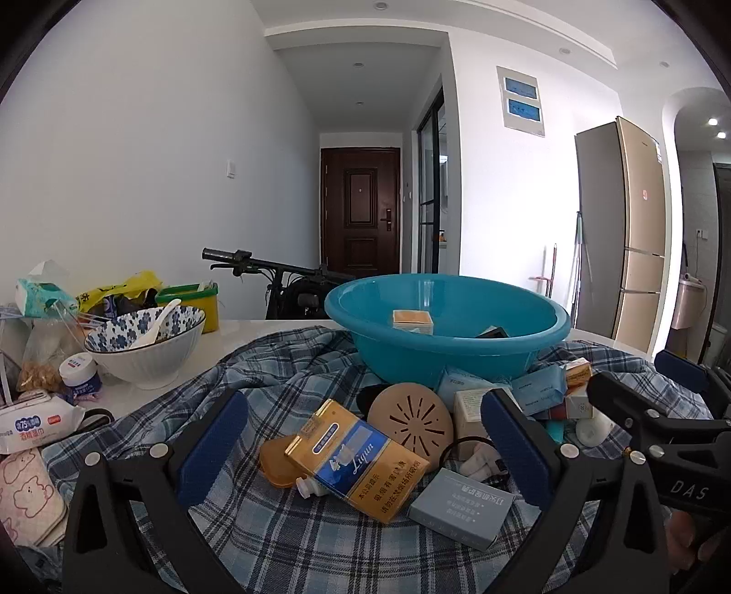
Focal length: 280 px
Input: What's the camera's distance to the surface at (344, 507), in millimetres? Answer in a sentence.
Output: The camera sees the surface at (344, 507) at a depth of 169 mm.
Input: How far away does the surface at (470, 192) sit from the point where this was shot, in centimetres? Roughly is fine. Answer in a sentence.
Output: In camera coordinates, the surface at (470, 192) has a depth of 147 cm.
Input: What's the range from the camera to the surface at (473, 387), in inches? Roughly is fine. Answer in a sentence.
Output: Relative to the camera, the surface at (473, 387) sits at a depth of 9 in.
